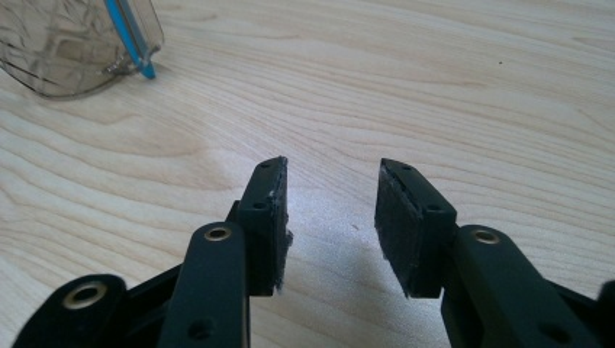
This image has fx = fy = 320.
[request] Is the camera closer to the spot at <256, 287> than to the spot at <276, 100>?
[reply] Yes.
[request] Please report the distance between the lens and the blue brush handle seen at <131, 44>. I need it in cm.
[reply] 16.1 centimeters.
[request] What depth would a depth sensor at the camera report for the spot at <379, 290> (cm)?
[reply] 11.5 centimeters.
[request] What's the distance to the spot at <564, 225> from the camera position (cm)?
[reply] 12.5 centimeters.
[request] How far into the scene is the spot at <242, 77>, counting from the camera (cm)?
[reply] 18.4 centimeters.
[request] is the spot at <489, 70> further away than 9 centimeters from cam
[reply] Yes.
